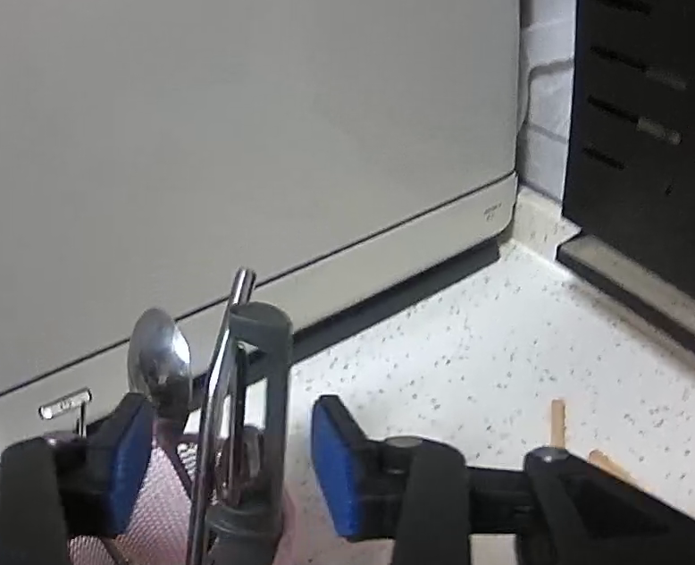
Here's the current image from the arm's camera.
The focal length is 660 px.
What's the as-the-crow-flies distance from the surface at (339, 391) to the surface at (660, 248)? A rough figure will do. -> 20 cm.
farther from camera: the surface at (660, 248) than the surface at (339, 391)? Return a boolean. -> False
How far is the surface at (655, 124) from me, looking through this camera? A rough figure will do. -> 30 cm.
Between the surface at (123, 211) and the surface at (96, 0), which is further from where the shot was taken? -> The surface at (123, 211).
